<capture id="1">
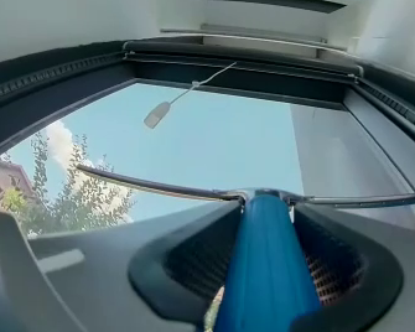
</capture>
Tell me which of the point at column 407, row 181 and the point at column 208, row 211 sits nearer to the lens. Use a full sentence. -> Of the point at column 407, row 181 and the point at column 208, row 211, the camera is closer to the point at column 208, row 211.
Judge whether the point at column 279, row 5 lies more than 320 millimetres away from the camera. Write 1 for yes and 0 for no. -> 1
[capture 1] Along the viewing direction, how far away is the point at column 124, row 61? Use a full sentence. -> The point at column 124, row 61 appears at a camera distance of 502 millimetres.
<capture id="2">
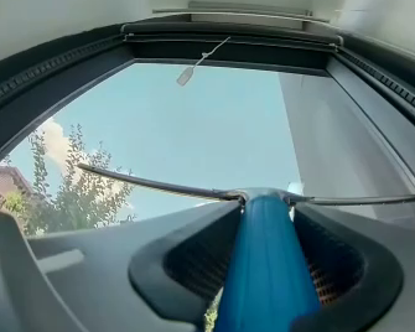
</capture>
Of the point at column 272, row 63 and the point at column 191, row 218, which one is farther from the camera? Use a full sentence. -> Between the point at column 191, row 218 and the point at column 272, row 63, the object deeper in the scene is the point at column 272, row 63.
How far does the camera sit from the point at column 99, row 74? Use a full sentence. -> The z-distance from the camera to the point at column 99, row 74 is 471 millimetres.
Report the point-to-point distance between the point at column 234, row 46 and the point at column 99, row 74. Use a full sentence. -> Taking depth into account, the point at column 234, row 46 and the point at column 99, row 74 are 384 millimetres apart.
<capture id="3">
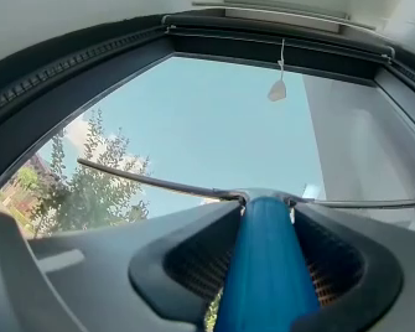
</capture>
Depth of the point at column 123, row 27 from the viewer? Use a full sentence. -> The camera's distance to the point at column 123, row 27 comes out to 374 millimetres.
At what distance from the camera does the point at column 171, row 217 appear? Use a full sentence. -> The point at column 171, row 217 has a depth from the camera of 85 millimetres.
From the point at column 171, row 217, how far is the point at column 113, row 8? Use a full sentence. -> The direct distance between the point at column 171, row 217 and the point at column 113, row 8 works out to 480 millimetres.
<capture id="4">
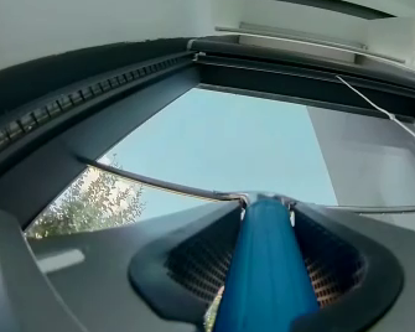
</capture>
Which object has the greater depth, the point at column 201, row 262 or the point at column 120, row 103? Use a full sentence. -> Between the point at column 120, row 103 and the point at column 201, row 262, the one that lies farther from the camera is the point at column 120, row 103.
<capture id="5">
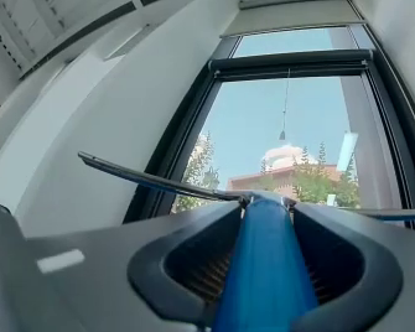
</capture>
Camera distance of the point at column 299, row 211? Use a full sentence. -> The distance from the camera to the point at column 299, row 211 is 95 millimetres.
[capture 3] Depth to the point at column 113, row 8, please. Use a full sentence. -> The point at column 113, row 8 appears at a camera distance of 330 millimetres.
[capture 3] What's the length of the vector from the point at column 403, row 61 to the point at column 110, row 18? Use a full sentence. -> Between the point at column 403, row 61 and the point at column 110, row 18, the distance is 743 millimetres.
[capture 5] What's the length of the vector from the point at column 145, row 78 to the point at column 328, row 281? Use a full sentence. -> The estimated distance from the point at column 328, row 281 to the point at column 145, row 78 is 619 millimetres.
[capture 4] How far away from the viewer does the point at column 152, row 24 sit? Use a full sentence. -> The distance from the camera to the point at column 152, row 24 is 299 millimetres.
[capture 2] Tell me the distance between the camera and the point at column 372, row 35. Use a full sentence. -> Relative to the camera, the point at column 372, row 35 sits at a depth of 266 millimetres.
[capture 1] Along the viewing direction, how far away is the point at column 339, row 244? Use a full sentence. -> The range from the camera to the point at column 339, row 244 is 66 millimetres.
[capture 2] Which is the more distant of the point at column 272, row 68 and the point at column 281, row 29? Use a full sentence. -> Depth comparison of the point at column 272, row 68 and the point at column 281, row 29: the farther is the point at column 272, row 68.
